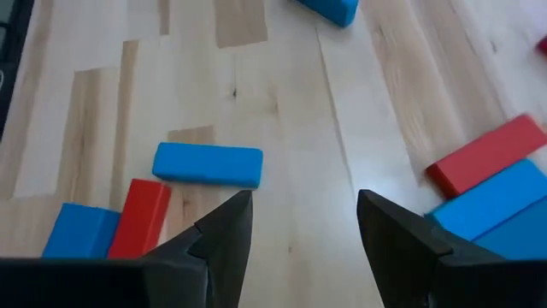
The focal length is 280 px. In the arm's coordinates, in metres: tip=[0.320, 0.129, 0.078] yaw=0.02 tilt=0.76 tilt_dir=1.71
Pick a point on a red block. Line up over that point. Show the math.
Red block: at (506, 145)
Where the gripper would land: (308, 231)
Offset right in the picture ~ 0.132 m
Offset up in the picture ~ 0.051 m
Picture right, in the arm's axes = (cos(yaw), sin(yaw)) = (cos(0.02), sin(0.02)) = (1.000, 0.020)
Picture up, in the arm's axes = (-sin(yaw), cos(yaw)) = (-0.020, 1.000)
Move = offset right * picture right + offset up * picture up = 0.132 * (1.000, 0.020) + 0.051 * (-0.020, 1.000) = (0.131, 0.054) m
Target = tip + move = (0.320, 0.129) + (0.131, 0.054) = (0.451, 0.183) m
Distance to move = sqrt(0.131**2 + 0.054**2) = 0.142 m
Already lined up (within 0.02 m)? 0.142 >= 0.02, so no
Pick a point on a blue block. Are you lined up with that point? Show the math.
Blue block: at (84, 229)
Where the gripper would land: (308, 231)
Offset right in the picture ~ -0.136 m
Offset up in the picture ~ -0.001 m
Picture right, in the arm's axes = (cos(yaw), sin(yaw)) = (cos(0.02), sin(0.02)) = (1.000, 0.020)
Picture up, in the arm's axes = (-sin(yaw), cos(yaw)) = (-0.020, 1.000)
Move = offset right * picture right + offset up * picture up = -0.136 * (1.000, 0.020) + (-0.001) * (-0.020, 1.000) = (-0.136, -0.004) m
Target = tip + move = (0.320, 0.129) + (-0.136, -0.004) = (0.184, 0.125) m
Distance to move = sqrt((-0.136)**2 + (-0.004)**2) = 0.136 m
Lined up (within 0.02 m)? 0.136 >= 0.02, so no
